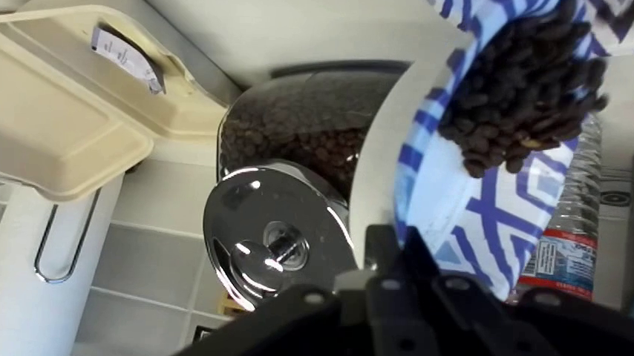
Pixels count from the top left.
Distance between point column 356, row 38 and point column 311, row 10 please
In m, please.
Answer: Approximately 0.041 m.
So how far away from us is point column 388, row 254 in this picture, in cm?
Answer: Approximately 14.6 cm.
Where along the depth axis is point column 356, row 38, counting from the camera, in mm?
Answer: Approximately 384 mm.
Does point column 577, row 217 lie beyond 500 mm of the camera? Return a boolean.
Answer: False
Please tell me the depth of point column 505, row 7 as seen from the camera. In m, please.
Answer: Approximately 0.166 m.
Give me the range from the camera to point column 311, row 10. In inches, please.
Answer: Approximately 14.2 in.
